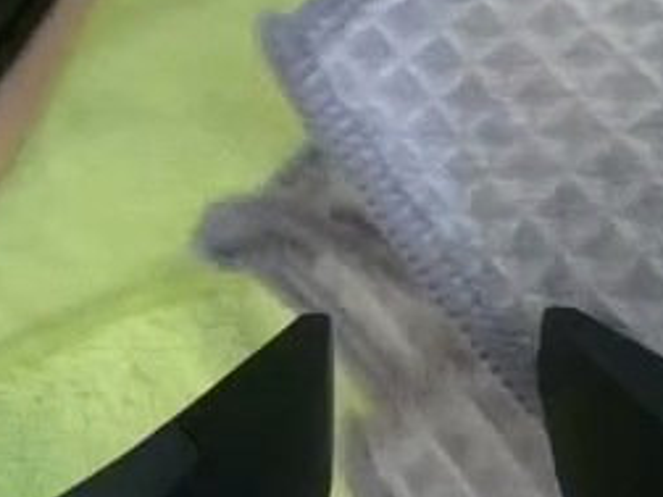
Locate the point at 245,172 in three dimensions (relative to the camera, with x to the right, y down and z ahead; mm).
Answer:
(-16, -14, 158)

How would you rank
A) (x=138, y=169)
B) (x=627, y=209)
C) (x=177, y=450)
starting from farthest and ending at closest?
(x=138, y=169), (x=627, y=209), (x=177, y=450)

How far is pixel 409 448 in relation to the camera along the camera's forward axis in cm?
12.7

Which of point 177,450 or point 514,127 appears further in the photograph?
point 514,127

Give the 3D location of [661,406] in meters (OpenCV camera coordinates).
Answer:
(0.030, 0.014, 0.076)

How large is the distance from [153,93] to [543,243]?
86 mm

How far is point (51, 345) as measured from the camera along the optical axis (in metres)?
0.192

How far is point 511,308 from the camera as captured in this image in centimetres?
11.7

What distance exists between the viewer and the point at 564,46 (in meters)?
0.116

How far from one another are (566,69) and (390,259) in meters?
0.037

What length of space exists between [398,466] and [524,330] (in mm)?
29

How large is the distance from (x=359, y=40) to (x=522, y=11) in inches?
0.93

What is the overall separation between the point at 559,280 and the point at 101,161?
102 millimetres

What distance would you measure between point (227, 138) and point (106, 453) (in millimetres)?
78

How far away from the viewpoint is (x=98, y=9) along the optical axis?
170mm

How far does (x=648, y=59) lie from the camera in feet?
0.368

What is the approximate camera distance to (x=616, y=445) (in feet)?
0.267

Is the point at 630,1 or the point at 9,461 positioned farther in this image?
the point at 9,461

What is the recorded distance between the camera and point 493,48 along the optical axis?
0.119 metres

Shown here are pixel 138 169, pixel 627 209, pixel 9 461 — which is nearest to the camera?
pixel 627 209

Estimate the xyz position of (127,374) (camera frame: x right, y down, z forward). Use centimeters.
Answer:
(-4.3, 2.6, 18.1)

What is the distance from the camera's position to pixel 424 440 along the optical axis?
12.6cm

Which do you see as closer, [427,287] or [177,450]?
[177,450]
